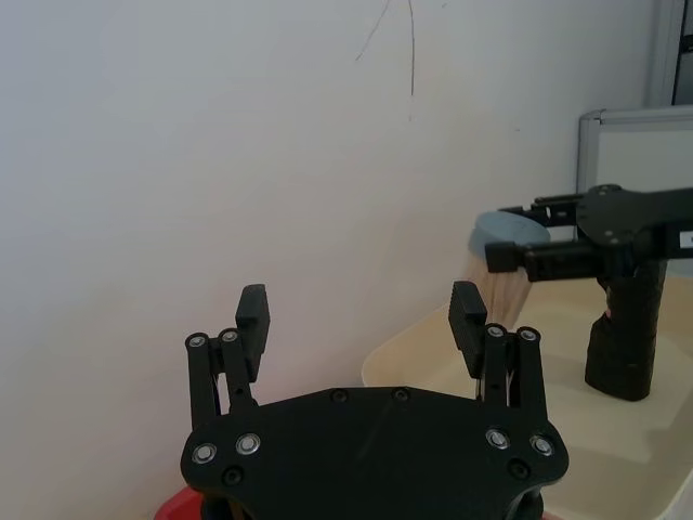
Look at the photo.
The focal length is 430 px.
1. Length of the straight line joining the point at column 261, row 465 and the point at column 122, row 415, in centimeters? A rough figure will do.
28 cm
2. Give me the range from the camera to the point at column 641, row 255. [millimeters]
224 mm
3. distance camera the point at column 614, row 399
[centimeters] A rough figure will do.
43 cm
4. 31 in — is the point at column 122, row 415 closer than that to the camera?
yes
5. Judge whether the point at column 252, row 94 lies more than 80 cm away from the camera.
no
